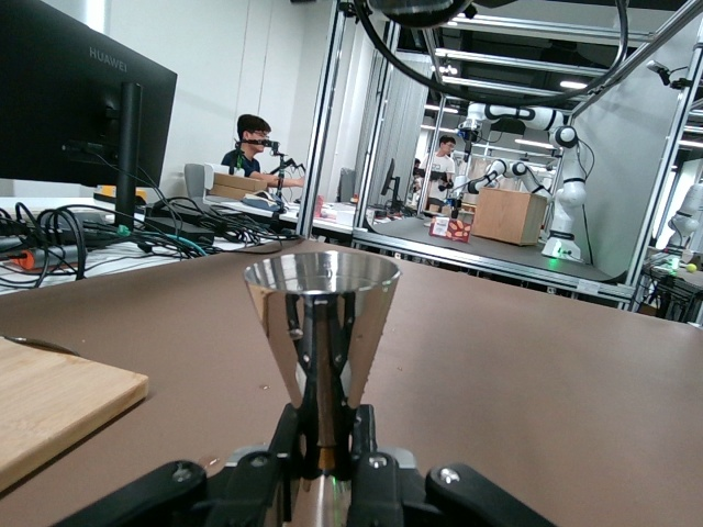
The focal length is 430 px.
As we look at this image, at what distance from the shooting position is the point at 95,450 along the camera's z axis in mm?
290

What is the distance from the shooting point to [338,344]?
0.371 ft

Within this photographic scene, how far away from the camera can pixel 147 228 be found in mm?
1039

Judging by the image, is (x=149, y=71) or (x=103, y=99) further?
(x=149, y=71)

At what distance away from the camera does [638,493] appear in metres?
0.355

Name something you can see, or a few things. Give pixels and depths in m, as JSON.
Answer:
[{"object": "steel cup", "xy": [320, 328], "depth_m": 0.110}]

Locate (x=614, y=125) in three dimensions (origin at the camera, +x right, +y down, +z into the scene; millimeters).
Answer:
(1536, -846, 2500)

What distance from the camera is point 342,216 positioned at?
2222 millimetres

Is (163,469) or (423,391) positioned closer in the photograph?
(163,469)

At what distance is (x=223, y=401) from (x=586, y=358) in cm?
58.5

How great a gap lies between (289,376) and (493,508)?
0.061 metres

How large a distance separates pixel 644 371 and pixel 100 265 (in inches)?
36.27

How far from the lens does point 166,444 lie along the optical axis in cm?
31.0

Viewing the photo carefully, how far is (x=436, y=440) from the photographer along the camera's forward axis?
1.245 ft

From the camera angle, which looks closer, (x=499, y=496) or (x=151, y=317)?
(x=499, y=496)

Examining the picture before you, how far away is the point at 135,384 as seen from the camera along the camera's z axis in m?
0.345

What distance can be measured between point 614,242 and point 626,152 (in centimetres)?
51.4

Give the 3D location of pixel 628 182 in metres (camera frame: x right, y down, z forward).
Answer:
(1.339, -0.419, 2.066)
